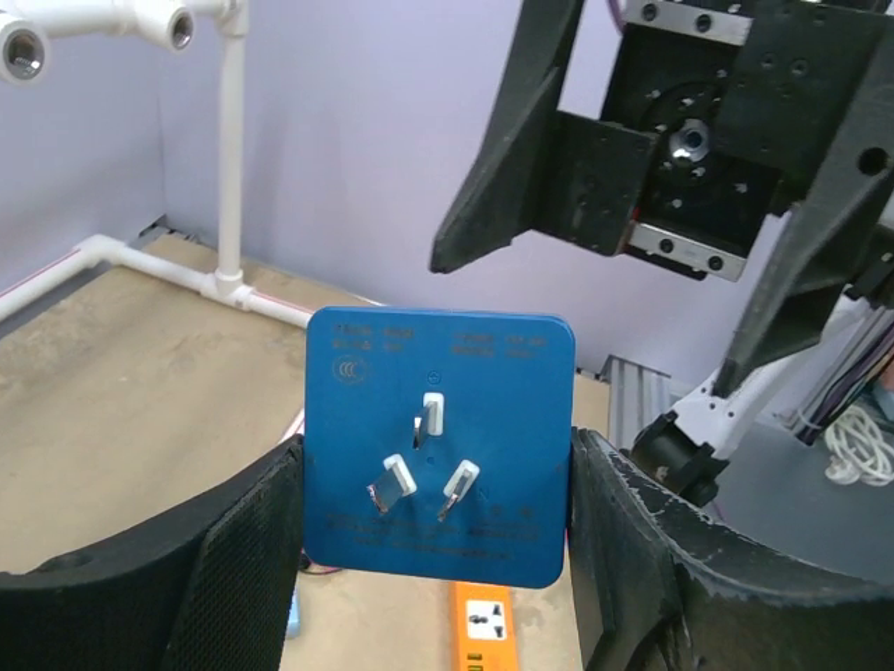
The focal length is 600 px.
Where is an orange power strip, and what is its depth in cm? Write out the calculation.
Pixel: (481, 601)
Endpoints: (453, 627), (513, 625)
Size in the image = √((513 - 453)² + (627 - 625)²) = 60 px
Real size ≈ 5.3 cm
Distance from the camera = focal length × real size / size in the image = 600 × 5.3 / 60 = 53.0 cm
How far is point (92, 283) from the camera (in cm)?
77.1
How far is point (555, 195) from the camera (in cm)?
23.9
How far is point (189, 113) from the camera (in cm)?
85.5
